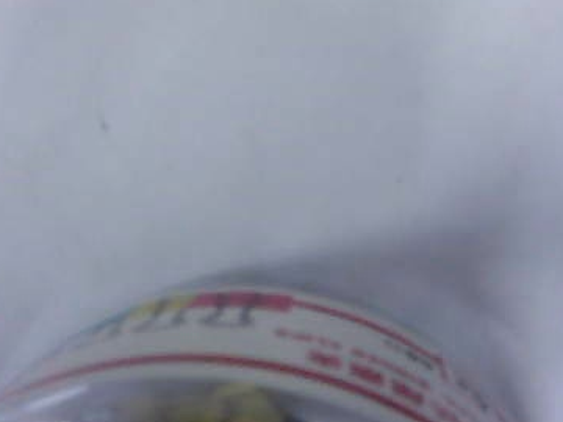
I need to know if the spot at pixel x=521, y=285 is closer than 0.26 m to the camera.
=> Yes.
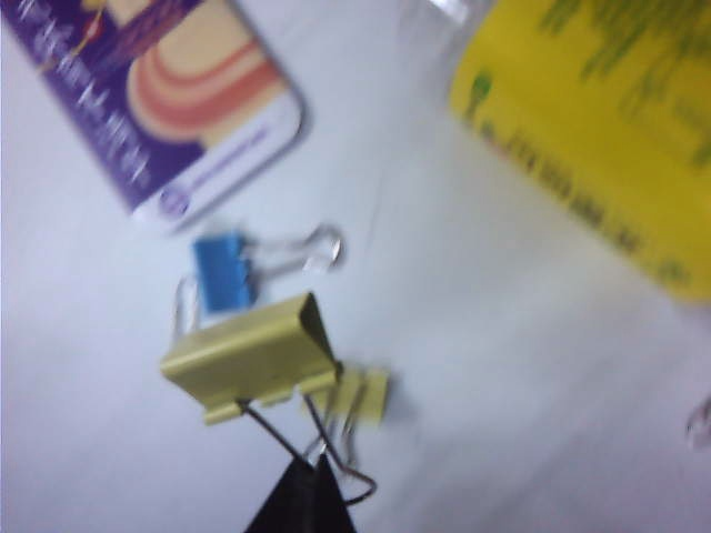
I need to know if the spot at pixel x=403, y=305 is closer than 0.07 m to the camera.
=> No.
